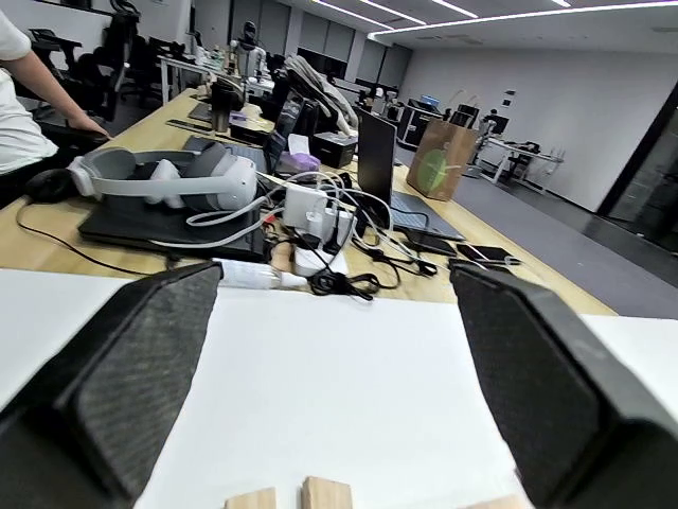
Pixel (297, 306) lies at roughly 46.5 centimeters from the camera.
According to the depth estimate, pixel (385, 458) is 30.6 centimeters from the camera.
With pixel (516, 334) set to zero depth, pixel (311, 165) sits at 97.5 centimeters.
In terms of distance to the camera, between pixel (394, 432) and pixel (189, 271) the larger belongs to pixel (394, 432).
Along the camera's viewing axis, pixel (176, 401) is 7.2 centimeters out.
